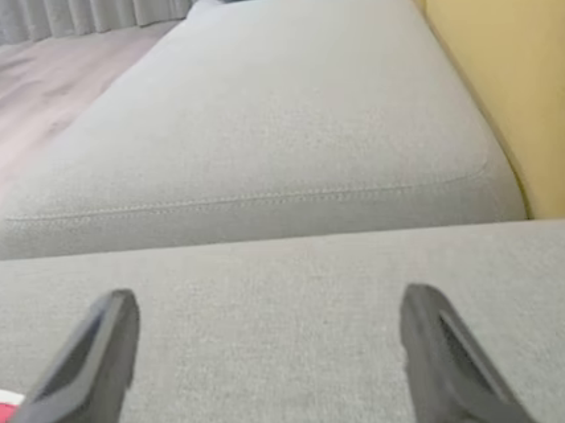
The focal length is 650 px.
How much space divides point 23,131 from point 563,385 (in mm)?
2148

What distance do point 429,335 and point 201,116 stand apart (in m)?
0.68

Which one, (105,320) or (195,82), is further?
(195,82)

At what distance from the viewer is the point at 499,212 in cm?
62.0

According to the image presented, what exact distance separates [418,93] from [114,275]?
47.7 centimetres

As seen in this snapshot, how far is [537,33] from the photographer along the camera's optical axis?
60.0cm

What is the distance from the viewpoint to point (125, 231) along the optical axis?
63.5cm

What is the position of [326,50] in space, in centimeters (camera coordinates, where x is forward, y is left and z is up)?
(98.4, -6.4, 23.7)

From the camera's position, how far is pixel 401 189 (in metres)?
0.61

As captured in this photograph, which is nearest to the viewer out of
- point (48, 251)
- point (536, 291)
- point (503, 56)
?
point (536, 291)

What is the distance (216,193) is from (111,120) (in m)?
0.26

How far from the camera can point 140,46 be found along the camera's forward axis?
317.4 cm

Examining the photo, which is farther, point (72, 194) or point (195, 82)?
point (195, 82)

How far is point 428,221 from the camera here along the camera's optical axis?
606 millimetres

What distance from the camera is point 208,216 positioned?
2.050 feet

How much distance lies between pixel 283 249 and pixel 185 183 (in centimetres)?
23.4

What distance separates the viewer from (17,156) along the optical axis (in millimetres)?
1926

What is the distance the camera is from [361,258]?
411 mm

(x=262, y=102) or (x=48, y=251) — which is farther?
(x=262, y=102)

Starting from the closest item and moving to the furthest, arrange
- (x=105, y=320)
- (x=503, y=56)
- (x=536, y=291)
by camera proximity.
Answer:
(x=105, y=320)
(x=536, y=291)
(x=503, y=56)

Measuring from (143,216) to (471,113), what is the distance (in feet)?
1.24

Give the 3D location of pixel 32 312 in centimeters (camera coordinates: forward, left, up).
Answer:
(39.9, 15.6, -6.3)

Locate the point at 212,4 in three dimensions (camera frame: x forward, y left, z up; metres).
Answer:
(1.762, 0.187, 0.548)
